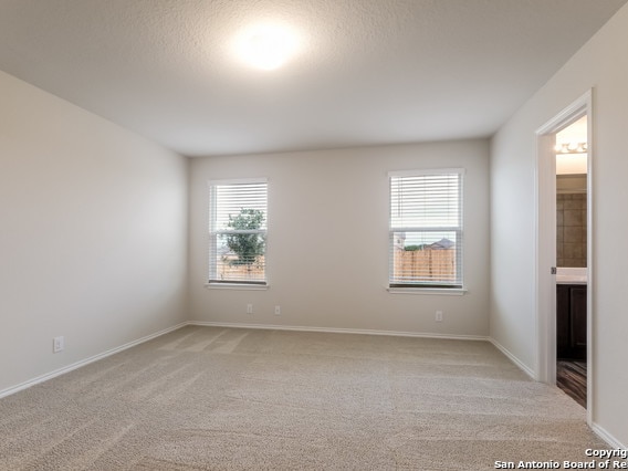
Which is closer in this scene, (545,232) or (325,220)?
(545,232)

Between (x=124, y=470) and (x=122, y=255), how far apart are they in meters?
2.56

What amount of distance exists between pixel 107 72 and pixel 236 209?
2.54m

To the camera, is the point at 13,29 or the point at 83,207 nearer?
the point at 13,29

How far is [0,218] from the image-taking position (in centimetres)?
253

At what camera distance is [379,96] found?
9.55ft

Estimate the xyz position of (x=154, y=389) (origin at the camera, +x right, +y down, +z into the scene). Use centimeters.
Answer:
(-133, 128, 267)

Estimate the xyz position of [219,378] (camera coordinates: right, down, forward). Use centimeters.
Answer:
(-85, 130, 290)

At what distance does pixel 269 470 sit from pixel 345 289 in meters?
2.86

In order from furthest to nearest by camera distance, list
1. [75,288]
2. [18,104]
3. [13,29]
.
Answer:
[75,288] > [18,104] > [13,29]

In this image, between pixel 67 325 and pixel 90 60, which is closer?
pixel 90 60

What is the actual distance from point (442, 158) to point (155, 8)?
3520mm

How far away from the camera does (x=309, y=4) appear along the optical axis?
5.87 feet

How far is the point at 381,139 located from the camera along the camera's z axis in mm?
4103

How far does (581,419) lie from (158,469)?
2707 millimetres

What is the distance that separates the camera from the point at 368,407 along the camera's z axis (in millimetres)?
2378

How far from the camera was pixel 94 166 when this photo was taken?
3.37 meters

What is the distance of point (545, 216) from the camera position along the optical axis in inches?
109

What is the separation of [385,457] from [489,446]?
0.65 metres

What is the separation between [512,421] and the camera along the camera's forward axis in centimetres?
216

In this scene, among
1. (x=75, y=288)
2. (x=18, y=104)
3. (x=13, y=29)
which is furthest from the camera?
(x=75, y=288)

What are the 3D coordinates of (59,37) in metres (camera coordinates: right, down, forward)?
(-1.66, -1.29, 2.09)

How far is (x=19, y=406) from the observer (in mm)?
2381
